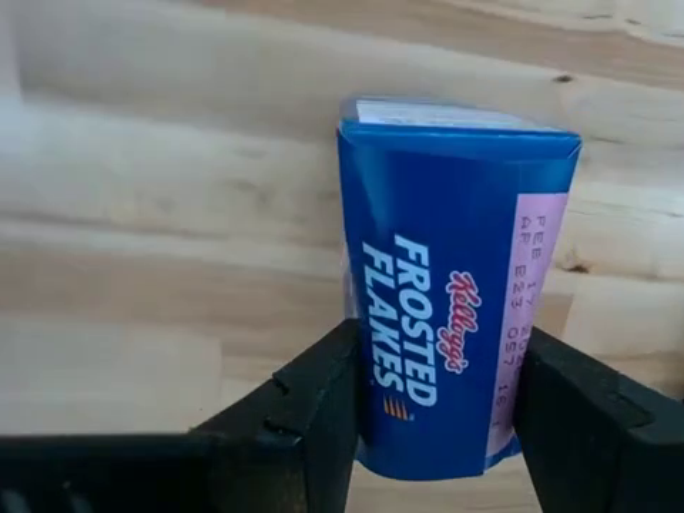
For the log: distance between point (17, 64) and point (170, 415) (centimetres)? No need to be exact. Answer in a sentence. The estimated distance from point (170, 415) to point (17, 64) is 16 centimetres.
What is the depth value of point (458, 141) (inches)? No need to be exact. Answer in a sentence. Point (458, 141) lies at roughly 3 inches from the camera.
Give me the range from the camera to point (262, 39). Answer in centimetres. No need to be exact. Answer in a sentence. Point (262, 39) lies at roughly 18 centimetres from the camera.
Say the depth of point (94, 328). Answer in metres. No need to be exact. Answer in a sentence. The depth of point (94, 328) is 0.22 metres.
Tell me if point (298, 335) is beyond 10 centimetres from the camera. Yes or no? yes
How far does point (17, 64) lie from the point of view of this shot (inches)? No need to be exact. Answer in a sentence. Point (17, 64) appears at a camera distance of 7 inches.
